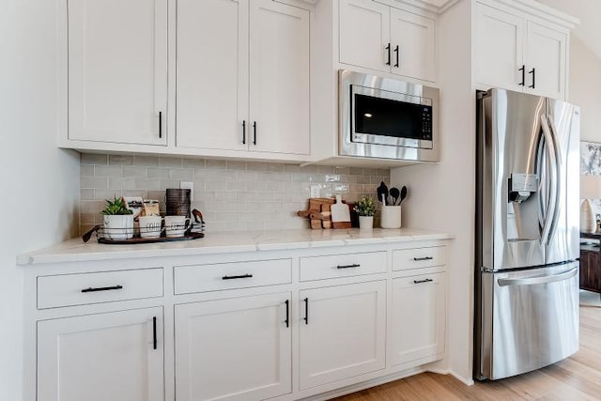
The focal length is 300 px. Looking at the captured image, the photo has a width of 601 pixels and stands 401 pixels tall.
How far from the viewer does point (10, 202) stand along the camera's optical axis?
1077mm

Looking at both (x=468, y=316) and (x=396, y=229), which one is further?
(x=396, y=229)

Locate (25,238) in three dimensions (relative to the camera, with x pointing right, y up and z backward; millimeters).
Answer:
(-1067, -146, -1172)

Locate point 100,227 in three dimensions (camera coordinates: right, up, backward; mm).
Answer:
(-1018, -139, -1539)

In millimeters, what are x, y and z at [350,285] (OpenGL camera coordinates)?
(283, -482, -1700)

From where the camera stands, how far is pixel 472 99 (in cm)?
187

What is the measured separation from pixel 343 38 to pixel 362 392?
215cm

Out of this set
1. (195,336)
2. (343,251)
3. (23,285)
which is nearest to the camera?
(23,285)

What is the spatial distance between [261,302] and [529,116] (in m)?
1.96

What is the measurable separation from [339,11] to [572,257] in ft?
7.47

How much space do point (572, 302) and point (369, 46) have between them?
2.25m

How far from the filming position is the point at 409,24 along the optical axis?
6.66 ft

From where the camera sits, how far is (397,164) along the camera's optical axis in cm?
231

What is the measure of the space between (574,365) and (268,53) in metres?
2.96

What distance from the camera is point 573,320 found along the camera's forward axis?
2.12 meters

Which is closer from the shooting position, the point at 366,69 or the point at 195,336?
the point at 195,336

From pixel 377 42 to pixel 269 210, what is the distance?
4.33 feet

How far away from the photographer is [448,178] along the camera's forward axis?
78.9 inches

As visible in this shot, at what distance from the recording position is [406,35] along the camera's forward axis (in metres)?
2.02

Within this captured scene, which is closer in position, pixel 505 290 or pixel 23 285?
pixel 23 285

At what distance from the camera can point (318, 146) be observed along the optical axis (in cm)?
192

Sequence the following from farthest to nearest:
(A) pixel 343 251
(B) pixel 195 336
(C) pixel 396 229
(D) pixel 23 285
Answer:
(C) pixel 396 229
(A) pixel 343 251
(B) pixel 195 336
(D) pixel 23 285

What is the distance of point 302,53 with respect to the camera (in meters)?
1.95
